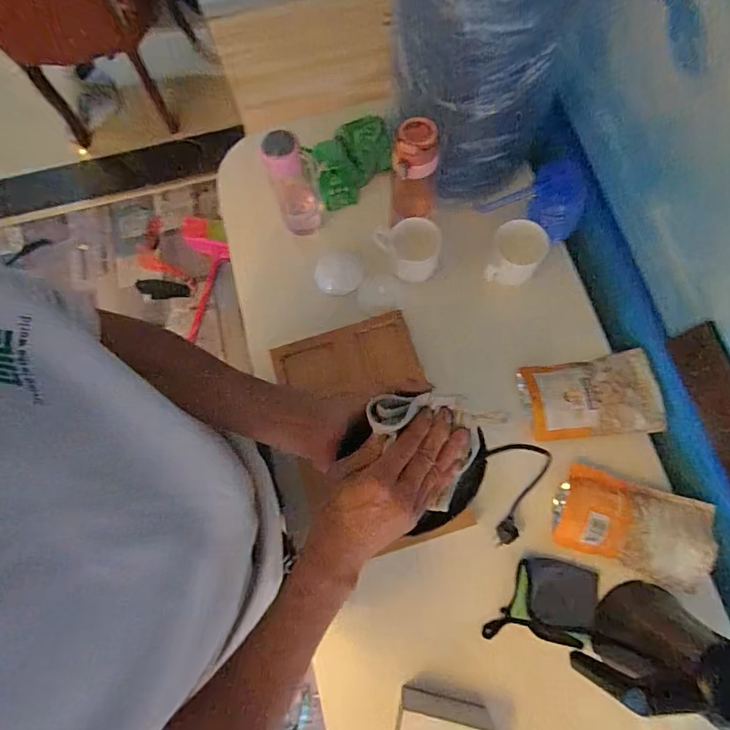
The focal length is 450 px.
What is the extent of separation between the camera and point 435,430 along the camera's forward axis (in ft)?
1.355

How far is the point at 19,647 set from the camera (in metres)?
0.199

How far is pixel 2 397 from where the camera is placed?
0.233m

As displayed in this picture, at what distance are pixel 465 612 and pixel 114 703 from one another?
0.559 meters

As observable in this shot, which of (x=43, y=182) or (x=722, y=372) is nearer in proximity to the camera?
(x=722, y=372)

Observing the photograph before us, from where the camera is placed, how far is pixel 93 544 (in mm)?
247

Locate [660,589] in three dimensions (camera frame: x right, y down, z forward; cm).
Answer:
(42.0, 31.9, 63.4)

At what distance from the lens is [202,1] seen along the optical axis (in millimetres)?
1288

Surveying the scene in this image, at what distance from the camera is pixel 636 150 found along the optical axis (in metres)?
0.659

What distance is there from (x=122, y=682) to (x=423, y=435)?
271mm

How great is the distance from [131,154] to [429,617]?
7.299 feet

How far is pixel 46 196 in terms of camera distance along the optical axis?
2.071m

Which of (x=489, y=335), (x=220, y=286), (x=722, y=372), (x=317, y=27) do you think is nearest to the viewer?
(x=722, y=372)

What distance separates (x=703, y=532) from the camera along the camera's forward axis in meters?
0.650

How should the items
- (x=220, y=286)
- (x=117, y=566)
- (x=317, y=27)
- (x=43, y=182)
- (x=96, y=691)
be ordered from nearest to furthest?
(x=96, y=691), (x=117, y=566), (x=317, y=27), (x=220, y=286), (x=43, y=182)

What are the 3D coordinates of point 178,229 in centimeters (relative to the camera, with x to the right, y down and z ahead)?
(-72.8, -53.1, 174.3)

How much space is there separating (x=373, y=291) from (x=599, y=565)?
560 mm

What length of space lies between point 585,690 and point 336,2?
1657 mm

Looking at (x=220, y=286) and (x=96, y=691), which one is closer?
(x=96, y=691)

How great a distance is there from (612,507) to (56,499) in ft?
2.227

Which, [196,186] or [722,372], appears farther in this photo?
[196,186]

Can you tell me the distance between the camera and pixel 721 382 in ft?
2.075

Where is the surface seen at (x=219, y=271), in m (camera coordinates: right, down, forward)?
(-0.556, -0.357, 1.700)
